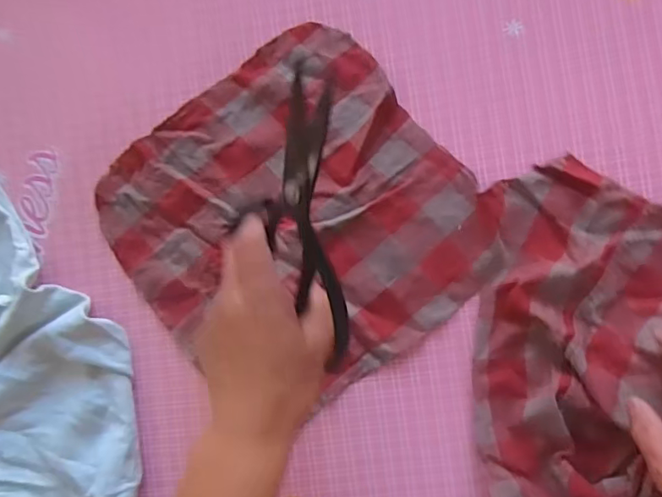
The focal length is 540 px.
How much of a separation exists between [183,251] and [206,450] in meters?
0.20

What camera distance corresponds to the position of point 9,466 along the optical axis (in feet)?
1.54

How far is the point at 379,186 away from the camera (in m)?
0.45

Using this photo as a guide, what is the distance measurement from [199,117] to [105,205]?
0.11 m

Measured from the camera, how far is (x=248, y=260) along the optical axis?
0.33 m

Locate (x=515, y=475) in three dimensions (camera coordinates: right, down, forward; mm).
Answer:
(143, 176, 417)

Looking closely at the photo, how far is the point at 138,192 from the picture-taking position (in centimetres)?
46.3

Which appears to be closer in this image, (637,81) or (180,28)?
(180,28)

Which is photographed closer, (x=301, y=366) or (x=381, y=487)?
(x=301, y=366)

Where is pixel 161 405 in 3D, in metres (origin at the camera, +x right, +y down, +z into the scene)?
(-0.145, 0.135, 0.461)

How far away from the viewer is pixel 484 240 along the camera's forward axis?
425mm

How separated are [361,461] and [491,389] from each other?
0.402 feet

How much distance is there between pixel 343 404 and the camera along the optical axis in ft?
1.46

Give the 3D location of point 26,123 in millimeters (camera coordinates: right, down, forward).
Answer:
(-278, -114, 488)

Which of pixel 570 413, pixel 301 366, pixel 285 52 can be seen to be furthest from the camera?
pixel 285 52

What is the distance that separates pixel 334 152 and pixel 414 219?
0.288ft

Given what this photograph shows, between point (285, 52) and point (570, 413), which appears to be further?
point (285, 52)

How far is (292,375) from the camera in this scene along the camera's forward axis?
32.3cm

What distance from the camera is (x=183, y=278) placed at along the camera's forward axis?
0.46 meters

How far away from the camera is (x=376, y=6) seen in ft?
1.50

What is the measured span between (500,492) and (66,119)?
481mm

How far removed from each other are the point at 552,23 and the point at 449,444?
1.487 feet

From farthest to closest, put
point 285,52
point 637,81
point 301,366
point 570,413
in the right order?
point 637,81 → point 285,52 → point 570,413 → point 301,366
